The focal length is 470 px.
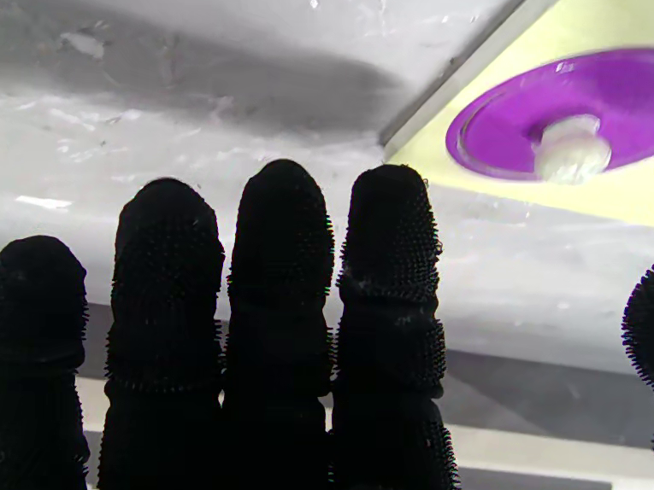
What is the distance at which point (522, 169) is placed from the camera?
0.420 feet

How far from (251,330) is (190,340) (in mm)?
11

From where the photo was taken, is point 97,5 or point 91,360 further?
point 91,360

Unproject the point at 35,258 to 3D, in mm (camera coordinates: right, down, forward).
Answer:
(-57, 3, 84)

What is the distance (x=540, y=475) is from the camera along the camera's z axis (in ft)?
1.767

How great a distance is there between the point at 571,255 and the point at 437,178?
0.105 meters

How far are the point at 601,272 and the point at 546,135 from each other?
0.493ft

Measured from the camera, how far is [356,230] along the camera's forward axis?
0.306 feet

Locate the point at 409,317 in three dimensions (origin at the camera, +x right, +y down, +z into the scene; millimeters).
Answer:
(15, 14, 93)

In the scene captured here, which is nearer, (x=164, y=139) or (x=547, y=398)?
(x=164, y=139)

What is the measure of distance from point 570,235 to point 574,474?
48.3 centimetres

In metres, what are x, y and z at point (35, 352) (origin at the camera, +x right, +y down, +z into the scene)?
(-0.059, 0.022, 0.087)

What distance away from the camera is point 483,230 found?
18.6 cm

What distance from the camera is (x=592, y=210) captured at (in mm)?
152

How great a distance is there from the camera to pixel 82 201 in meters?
0.167

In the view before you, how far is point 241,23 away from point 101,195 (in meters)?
0.105

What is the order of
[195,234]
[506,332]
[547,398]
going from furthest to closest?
[547,398], [506,332], [195,234]

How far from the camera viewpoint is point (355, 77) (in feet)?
0.325

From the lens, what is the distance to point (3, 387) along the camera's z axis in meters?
0.085

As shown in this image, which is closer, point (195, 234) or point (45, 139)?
point (195, 234)

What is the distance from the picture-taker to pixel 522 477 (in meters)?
0.530

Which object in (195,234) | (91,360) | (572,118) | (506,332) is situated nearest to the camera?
(195,234)

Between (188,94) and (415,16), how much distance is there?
0.051 m
